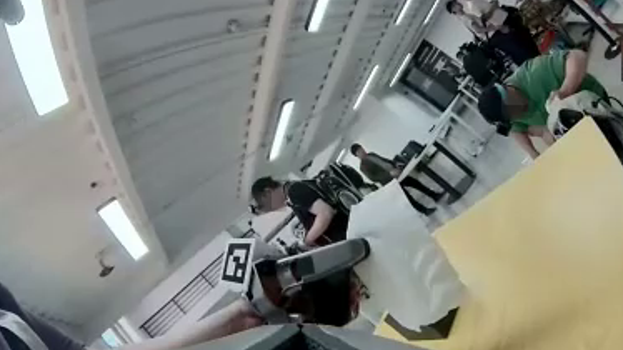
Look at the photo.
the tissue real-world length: 144 mm
